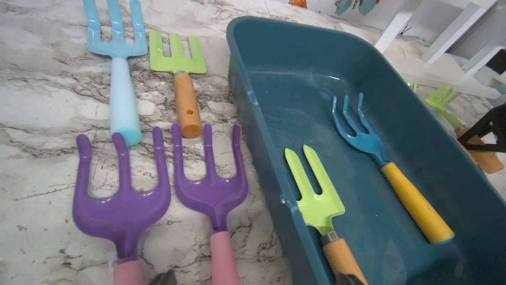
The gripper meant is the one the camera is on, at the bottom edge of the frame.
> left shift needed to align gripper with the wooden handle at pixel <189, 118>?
yes
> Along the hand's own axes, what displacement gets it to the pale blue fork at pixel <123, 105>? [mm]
left: 125mm; up: 41mm; forward: 141mm
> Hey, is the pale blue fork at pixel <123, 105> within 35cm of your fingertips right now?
yes
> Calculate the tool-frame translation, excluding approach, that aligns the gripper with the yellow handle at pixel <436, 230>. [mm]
right: 199mm; down: 81mm
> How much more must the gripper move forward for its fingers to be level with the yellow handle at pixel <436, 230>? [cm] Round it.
roughly 11cm
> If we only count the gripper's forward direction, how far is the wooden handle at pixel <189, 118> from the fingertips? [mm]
roughly 148mm
